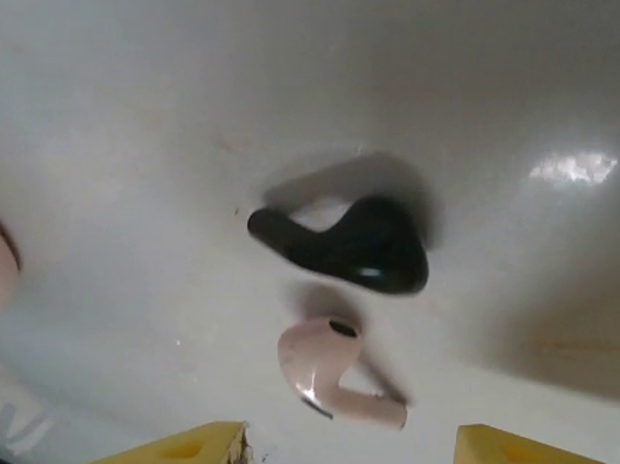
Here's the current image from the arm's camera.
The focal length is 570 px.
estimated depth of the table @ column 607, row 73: 59 mm.
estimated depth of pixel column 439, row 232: 84 mm.
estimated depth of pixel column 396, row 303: 99 mm.
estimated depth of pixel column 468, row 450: 82 mm.
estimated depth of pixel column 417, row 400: 115 mm.
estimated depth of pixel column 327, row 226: 96 mm.
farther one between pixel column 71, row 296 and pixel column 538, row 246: Pixel column 71, row 296.
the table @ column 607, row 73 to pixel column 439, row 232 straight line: 33 mm.
